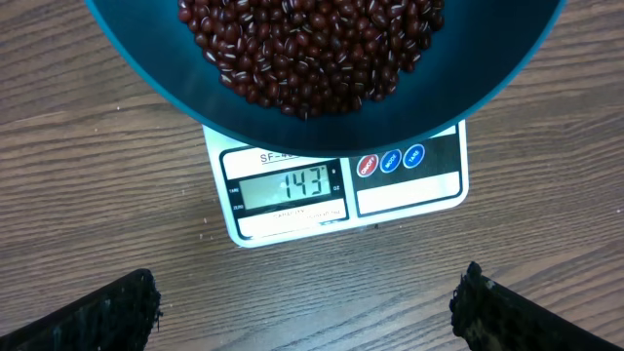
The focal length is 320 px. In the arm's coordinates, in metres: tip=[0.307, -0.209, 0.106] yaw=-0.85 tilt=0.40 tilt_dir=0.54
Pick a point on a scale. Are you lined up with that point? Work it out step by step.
Scale: at (293, 198)
Where the gripper would land: (299, 221)
Gap right in the image ≈ -0.002 m
Gap up in the image ≈ 0.014 m
Image right, in the arm's axes = (cos(yaw), sin(yaw)) = (cos(-0.85), sin(-0.85)) = (0.660, -0.751)
Image up, in the arm's axes = (-sin(yaw), cos(yaw)) = (0.751, 0.660)
Move = gap right * image right + gap up * image up = -0.002 * (0.660, -0.751) + 0.014 * (0.751, 0.660) = (0.009, 0.011) m
Target = tip + move = (0.307, -0.209) + (0.009, 0.011) = (0.316, -0.198) m
Distance to move = sqrt(0.009^2 + 0.011^2) = 0.014 m
Lined up (within 0.02 m)? 0.014 < 0.02, so yes
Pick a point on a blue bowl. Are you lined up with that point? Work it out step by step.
Blue bowl: at (486, 43)
Where the gripper would land: (299, 221)
Gap right in the image ≈ 0.072 m
Gap up in the image ≈ 0.085 m
Image right, in the arm's axes = (cos(yaw), sin(yaw)) = (cos(-0.85), sin(-0.85)) = (0.660, -0.751)
Image up, in the arm's axes = (-sin(yaw), cos(yaw)) = (0.751, 0.660)
Move = gap right * image right + gap up * image up = 0.072 * (0.660, -0.751) + 0.085 * (0.751, 0.660) = (0.111, 0.002) m
Target = tip + move = (0.307, -0.209) + (0.111, 0.002) = (0.418, -0.207) m
Distance to move = sqrt(0.111^2 + 0.002^2) = 0.111 m
Lined up (within 0.02 m)? 0.111 >= 0.02, so no
